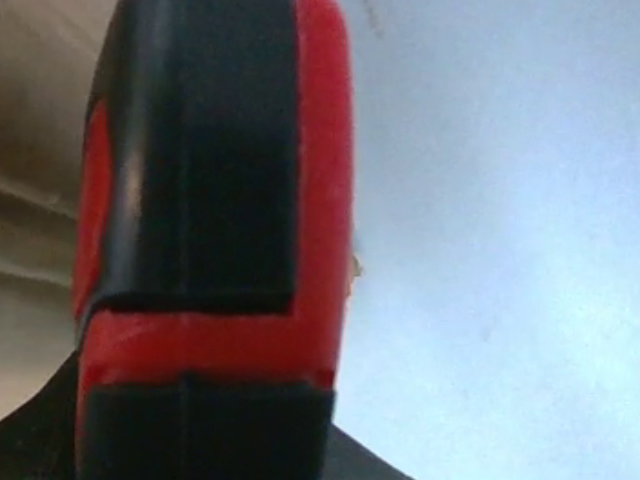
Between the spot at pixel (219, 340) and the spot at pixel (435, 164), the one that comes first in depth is the spot at pixel (219, 340).
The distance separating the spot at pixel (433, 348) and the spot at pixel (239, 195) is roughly 17.0 centimetres.
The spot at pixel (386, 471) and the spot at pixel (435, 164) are 15.7 centimetres apart.
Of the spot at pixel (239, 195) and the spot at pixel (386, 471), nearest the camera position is the spot at pixel (239, 195).
